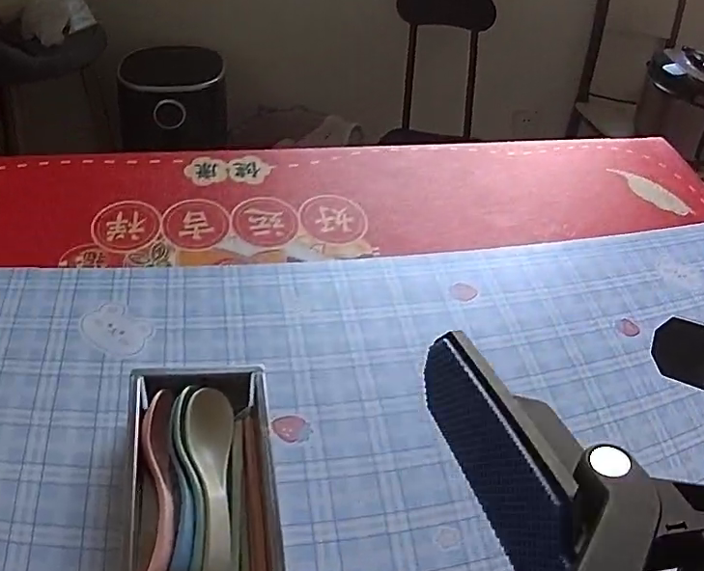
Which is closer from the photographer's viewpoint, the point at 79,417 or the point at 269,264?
the point at 79,417

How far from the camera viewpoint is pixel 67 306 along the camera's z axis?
0.49 metres

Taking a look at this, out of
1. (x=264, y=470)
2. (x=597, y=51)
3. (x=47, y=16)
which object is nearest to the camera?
(x=264, y=470)

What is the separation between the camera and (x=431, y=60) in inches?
55.86

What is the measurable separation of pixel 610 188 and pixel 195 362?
1.914 ft

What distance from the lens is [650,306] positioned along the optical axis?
0.59 meters

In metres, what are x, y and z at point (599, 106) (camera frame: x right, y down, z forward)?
(0.783, -0.490, 1.658)

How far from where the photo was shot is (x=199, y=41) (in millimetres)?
1264

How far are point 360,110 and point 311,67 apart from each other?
0.602 feet

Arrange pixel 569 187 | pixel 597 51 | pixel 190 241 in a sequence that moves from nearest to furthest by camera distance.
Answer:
pixel 190 241 < pixel 569 187 < pixel 597 51

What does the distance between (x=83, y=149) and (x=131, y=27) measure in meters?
0.33

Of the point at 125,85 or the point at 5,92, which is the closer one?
the point at 5,92

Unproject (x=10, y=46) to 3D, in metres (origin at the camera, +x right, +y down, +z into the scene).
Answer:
(-0.615, -0.431, 0.891)

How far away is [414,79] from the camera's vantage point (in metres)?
1.44

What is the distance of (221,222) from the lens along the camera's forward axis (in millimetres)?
607

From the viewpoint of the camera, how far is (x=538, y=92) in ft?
5.31

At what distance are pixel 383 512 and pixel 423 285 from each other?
24.0 centimetres

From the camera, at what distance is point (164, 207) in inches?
24.10

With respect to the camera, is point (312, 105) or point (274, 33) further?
point (312, 105)

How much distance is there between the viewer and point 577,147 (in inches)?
32.36

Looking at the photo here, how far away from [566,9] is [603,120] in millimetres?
333

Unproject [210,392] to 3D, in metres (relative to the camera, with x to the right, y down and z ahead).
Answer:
(-0.100, 0.079, 0.422)

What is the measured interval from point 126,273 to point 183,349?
110 millimetres
